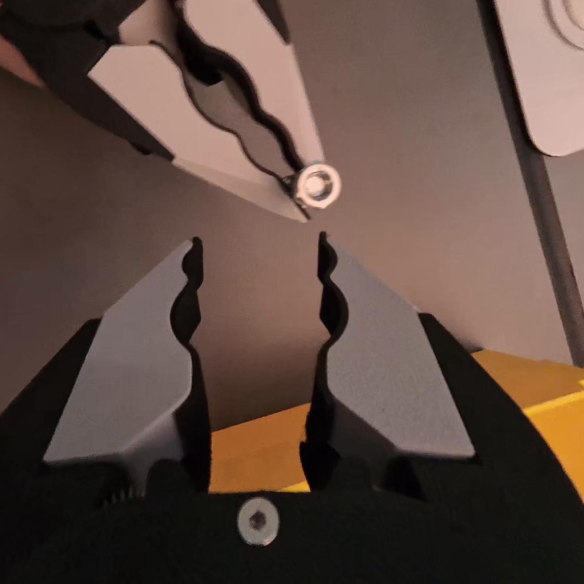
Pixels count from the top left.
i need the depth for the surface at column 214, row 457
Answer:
22.9 cm
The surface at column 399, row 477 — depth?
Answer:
6.7 cm
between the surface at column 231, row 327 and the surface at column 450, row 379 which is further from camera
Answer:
the surface at column 231, row 327
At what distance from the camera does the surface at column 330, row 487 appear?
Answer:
6.0 cm
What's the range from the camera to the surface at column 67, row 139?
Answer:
22.1 cm
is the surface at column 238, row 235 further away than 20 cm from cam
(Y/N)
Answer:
Y
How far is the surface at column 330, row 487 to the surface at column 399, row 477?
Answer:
1.4 cm
